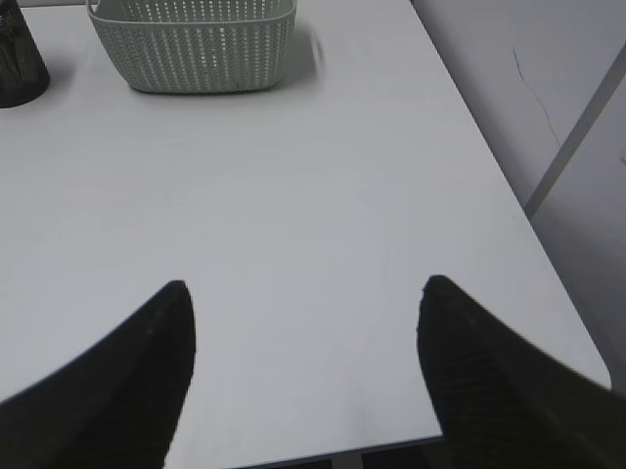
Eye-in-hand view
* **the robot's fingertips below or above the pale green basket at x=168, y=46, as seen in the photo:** below
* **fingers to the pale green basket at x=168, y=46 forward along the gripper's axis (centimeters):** 38
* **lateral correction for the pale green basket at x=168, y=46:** left
